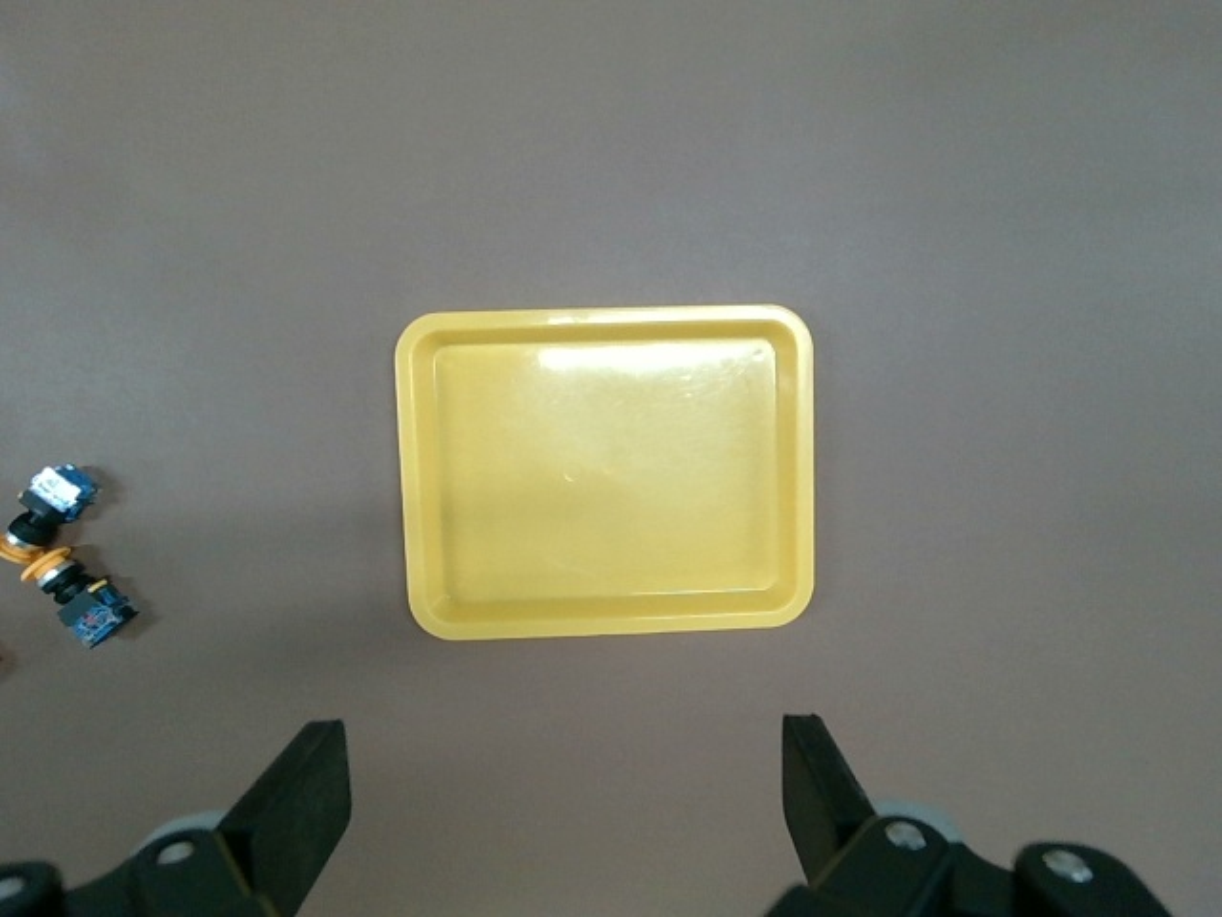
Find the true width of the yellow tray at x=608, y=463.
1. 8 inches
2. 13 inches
2
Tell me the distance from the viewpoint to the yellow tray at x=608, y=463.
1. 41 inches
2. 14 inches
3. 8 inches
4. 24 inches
4
